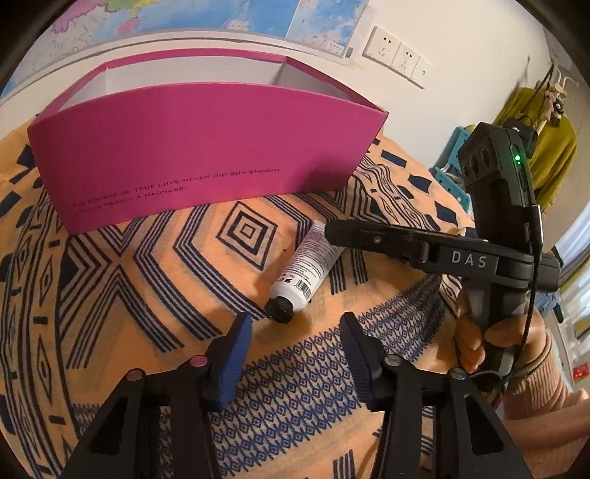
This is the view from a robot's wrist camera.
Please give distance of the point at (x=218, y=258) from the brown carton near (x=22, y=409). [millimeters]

There isn't a brown carton in this view.

Find a black cap. Give the pixel, then the depth in millimeters.

(x=280, y=309), 128 millimeters

